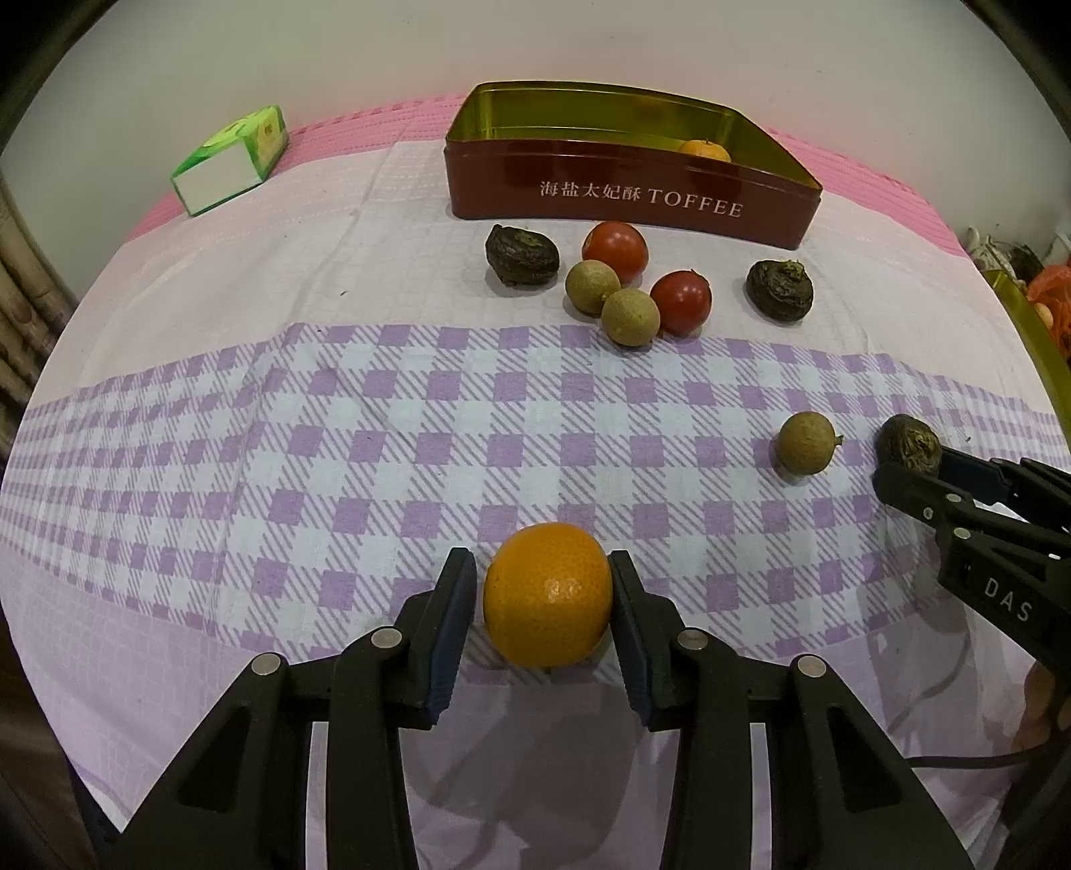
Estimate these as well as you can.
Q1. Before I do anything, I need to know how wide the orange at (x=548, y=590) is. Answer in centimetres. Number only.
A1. 3.2

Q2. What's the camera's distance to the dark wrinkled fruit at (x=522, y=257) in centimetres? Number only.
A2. 16.3

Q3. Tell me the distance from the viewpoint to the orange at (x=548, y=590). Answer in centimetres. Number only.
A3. 9.3

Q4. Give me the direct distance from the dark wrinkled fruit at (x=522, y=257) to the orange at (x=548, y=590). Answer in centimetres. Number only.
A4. 13.6

